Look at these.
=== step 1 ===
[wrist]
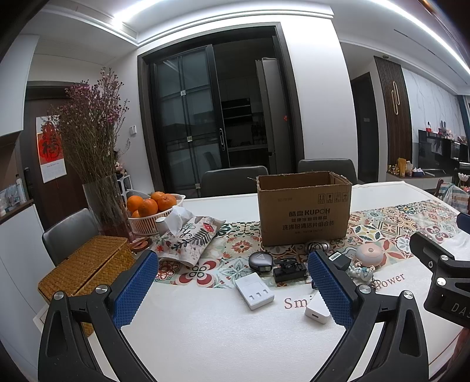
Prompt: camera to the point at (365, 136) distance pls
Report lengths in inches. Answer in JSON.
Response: {"estimate_in": 104.3}

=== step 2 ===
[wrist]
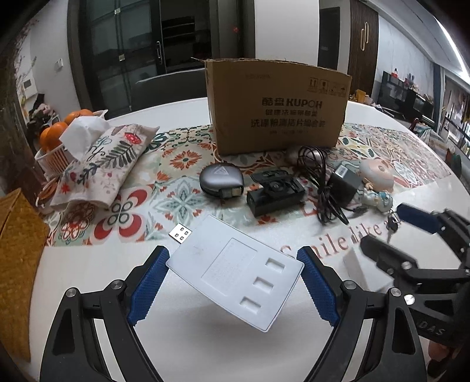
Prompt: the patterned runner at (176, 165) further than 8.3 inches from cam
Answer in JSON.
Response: {"estimate": true}

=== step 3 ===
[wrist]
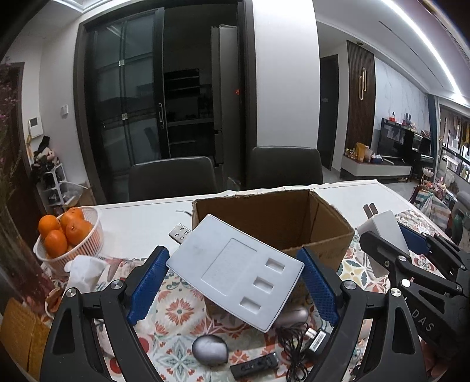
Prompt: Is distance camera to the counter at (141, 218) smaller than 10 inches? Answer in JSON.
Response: {"estimate": false}

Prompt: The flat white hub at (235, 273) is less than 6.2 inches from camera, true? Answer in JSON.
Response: {"estimate": true}

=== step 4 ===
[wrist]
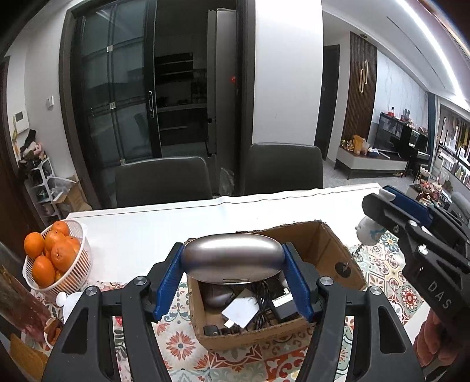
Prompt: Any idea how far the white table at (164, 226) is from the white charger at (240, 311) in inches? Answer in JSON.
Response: {"estimate_in": 12.6}

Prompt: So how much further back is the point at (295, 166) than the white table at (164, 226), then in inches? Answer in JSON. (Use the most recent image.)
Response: {"estimate_in": 11.3}

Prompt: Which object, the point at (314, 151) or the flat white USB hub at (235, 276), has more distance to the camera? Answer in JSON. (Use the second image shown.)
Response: {"estimate": "point at (314, 151)"}

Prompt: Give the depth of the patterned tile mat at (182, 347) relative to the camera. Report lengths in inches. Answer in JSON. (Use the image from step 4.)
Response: {"estimate_in": 9.0}

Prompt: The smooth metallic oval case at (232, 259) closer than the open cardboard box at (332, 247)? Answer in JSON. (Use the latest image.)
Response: {"estimate": true}

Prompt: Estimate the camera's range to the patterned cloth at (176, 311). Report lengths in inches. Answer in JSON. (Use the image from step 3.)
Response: {"estimate_in": 10.6}

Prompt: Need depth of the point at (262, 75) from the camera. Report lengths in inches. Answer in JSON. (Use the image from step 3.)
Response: {"estimate_in": 44.6}

